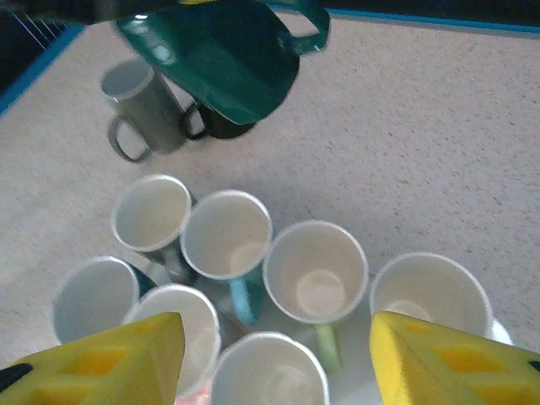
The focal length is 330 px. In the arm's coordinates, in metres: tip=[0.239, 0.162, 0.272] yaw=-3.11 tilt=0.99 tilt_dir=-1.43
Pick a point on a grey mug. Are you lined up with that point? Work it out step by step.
Grey mug: pixel (139, 110)
Spot straight below the gripper: (313, 367)
Gap right in the image ≈ -0.197 m
Gap up in the image ≈ 0.294 m
Image right, in the arm's axes = (cos(yaw), sin(yaw)) = (cos(-3.11), sin(-3.11)) = (-1.000, -0.032)
Image up, in the arm's axes = (-sin(yaw), cos(yaw)) = (0.032, -1.000)
Move = gap right * image right + gap up * image up = -0.197 * (-1.000, -0.032) + 0.294 * (0.032, -1.000) = (0.206, -0.288) m
Goal = tip + move = (0.239, 0.162) + (0.206, -0.288) = (0.445, -0.126) m
Length of the move = sqrt(0.206^2 + (-0.288)^2) = 0.354 m
Lined up (within 0.02 m)? 0.354 >= 0.02, so no
